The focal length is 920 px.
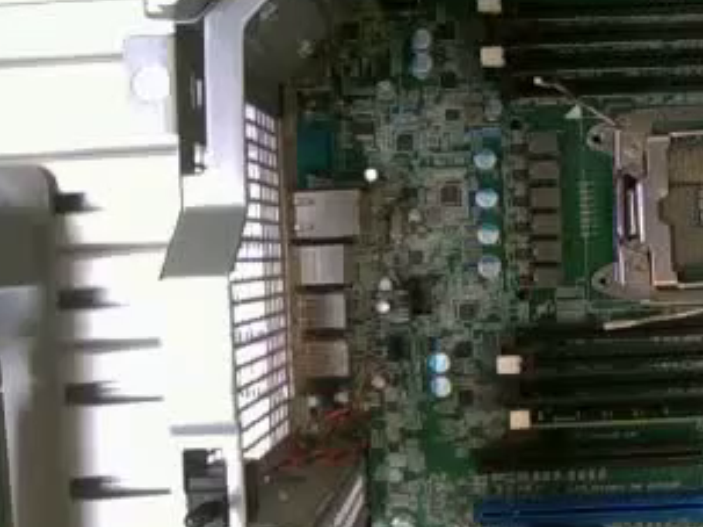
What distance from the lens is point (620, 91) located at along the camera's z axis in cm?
34.3

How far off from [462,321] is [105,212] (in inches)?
6.10

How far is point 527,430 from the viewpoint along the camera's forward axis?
0.350 metres

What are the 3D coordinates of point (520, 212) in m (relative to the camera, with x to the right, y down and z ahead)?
(0.066, -0.020, 0.351)

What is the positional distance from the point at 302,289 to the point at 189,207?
0.115 m

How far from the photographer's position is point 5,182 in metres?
0.400

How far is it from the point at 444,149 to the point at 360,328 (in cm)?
7.6

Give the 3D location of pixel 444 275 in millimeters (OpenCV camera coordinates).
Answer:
(36, 4, 356)

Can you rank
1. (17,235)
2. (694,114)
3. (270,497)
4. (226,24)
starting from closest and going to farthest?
1. (226,24)
2. (270,497)
3. (694,114)
4. (17,235)

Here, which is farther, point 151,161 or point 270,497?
point 151,161

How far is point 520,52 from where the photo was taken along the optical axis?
0.347 m

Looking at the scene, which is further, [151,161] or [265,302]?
[151,161]

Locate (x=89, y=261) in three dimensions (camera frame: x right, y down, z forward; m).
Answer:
(-0.106, -0.001, 0.398)

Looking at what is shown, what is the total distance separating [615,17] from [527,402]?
0.498 ft

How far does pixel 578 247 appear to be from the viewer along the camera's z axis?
348 mm

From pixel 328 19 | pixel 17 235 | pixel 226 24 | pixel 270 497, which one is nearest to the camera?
pixel 226 24

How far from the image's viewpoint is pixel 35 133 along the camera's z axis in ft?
1.318

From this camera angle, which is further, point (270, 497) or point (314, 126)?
point (314, 126)

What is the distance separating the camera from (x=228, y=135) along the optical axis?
0.230m

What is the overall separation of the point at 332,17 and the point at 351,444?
155 mm

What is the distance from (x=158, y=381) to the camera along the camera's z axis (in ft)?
1.293

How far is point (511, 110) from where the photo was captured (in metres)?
0.351

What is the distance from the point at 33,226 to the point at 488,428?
20.3 centimetres
